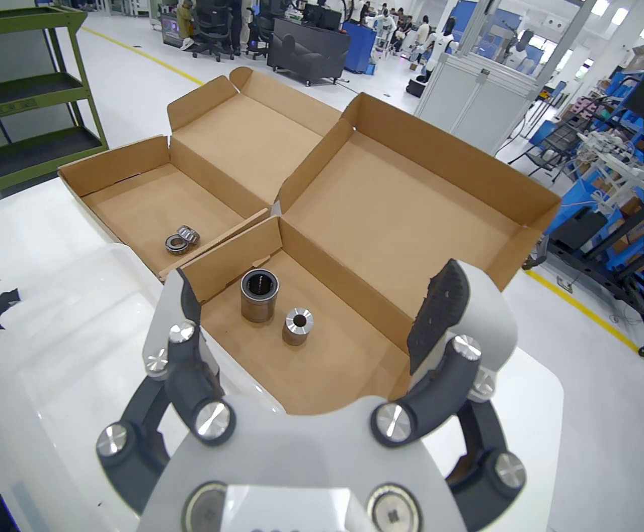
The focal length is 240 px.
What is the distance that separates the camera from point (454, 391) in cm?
6.7

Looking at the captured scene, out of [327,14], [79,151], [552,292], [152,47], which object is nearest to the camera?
[79,151]

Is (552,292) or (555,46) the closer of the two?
(552,292)

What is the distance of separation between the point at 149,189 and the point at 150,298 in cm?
26.0

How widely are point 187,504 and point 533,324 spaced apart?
1785mm

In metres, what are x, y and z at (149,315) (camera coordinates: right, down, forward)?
(-0.236, 0.083, 0.336)

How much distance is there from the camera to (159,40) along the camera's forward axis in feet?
10.163

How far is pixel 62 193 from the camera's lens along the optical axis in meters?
0.436

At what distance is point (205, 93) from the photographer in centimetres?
52.1

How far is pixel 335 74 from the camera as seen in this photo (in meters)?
3.156

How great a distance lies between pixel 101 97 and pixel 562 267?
12.578 feet

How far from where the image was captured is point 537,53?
180.3cm

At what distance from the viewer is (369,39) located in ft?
12.030

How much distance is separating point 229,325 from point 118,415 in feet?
0.516

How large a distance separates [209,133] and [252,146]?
0.107m

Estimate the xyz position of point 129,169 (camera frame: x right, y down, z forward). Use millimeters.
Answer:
(-382, -181, 478)

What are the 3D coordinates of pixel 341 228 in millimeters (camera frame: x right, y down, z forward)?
(41, -45, 380)

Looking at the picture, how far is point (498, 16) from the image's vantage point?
6.069 feet

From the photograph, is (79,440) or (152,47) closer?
(79,440)

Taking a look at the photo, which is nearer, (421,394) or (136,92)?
(421,394)

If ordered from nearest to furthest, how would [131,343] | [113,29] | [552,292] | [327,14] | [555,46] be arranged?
[131,343], [552,292], [555,46], [327,14], [113,29]

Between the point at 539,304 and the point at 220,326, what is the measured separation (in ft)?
6.018

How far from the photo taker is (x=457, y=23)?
336.9 centimetres
